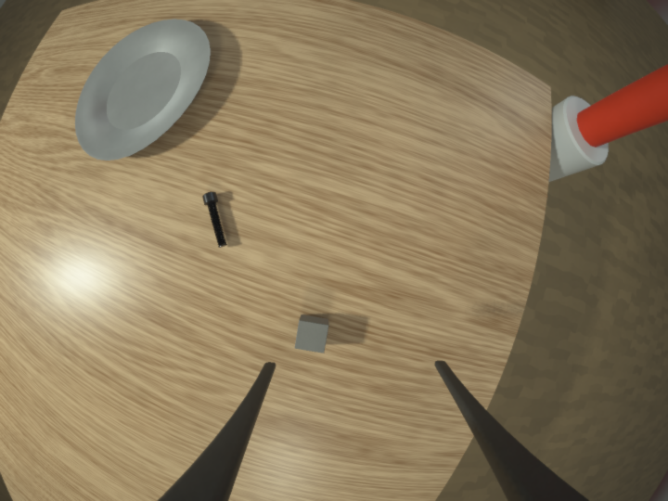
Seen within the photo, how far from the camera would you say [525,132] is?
0.809 ft

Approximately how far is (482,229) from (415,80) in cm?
15.7

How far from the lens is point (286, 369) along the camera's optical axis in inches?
9.14

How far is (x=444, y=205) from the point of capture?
240mm

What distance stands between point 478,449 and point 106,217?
1.28 m

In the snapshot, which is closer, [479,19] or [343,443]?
[343,443]

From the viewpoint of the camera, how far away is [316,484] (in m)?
0.23

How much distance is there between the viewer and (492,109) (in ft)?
0.81

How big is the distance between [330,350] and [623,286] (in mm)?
1521

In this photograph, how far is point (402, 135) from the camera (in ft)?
0.79

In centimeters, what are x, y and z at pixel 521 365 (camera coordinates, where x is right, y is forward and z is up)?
(68.8, 85.5, -41.9)

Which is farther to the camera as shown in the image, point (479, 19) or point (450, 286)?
point (479, 19)

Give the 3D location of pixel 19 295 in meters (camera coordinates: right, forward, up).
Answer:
(-0.415, 0.219, -0.059)

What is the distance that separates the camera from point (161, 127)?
21.6cm

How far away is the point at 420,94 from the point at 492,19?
4.216ft

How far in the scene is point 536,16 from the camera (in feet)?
2.98
